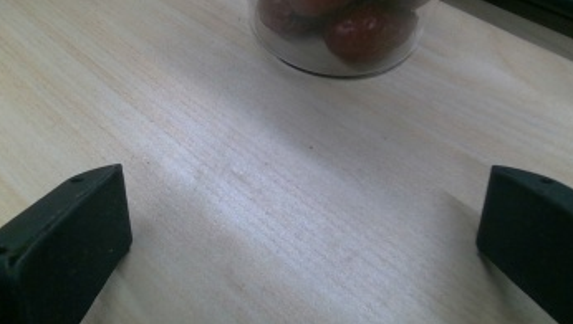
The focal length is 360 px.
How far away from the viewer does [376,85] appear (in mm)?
121

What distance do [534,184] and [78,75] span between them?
133mm

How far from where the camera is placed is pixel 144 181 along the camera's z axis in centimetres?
10.3

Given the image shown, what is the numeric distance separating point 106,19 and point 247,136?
74mm

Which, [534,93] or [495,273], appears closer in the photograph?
[495,273]

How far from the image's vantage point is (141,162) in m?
0.105

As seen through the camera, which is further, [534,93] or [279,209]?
[534,93]

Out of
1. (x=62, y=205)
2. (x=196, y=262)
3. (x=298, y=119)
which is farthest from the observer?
(x=298, y=119)

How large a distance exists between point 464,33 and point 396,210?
0.076 m

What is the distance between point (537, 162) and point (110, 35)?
0.148m

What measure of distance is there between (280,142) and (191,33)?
0.182 ft

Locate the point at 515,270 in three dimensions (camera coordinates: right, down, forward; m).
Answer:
(0.048, 0.023, 0.077)

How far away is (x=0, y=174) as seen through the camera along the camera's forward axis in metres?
0.102

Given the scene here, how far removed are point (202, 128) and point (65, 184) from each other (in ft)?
0.156

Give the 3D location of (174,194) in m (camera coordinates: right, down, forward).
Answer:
(-0.032, 0.009, 0.102)

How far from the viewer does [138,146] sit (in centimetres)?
10.8

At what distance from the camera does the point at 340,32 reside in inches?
4.17

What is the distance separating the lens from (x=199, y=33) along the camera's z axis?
0.129 metres

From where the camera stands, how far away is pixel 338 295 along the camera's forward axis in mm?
92

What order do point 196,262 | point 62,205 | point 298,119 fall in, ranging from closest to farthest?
point 62,205
point 196,262
point 298,119

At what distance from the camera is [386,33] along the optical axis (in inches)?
4.25

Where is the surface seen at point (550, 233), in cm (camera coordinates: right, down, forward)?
(4.9, 1.3, 6.9)
